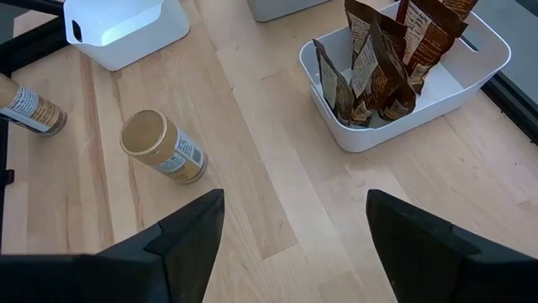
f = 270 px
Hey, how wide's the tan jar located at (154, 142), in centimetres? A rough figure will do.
6 cm
